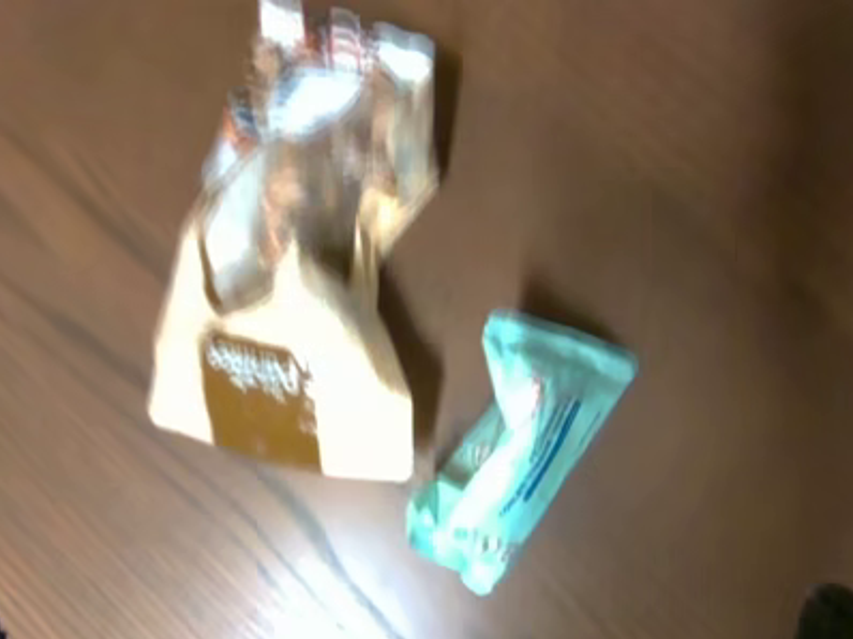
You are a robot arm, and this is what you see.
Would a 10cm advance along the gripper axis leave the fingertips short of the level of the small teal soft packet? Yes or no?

Yes.

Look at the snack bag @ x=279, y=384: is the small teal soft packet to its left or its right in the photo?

Right.

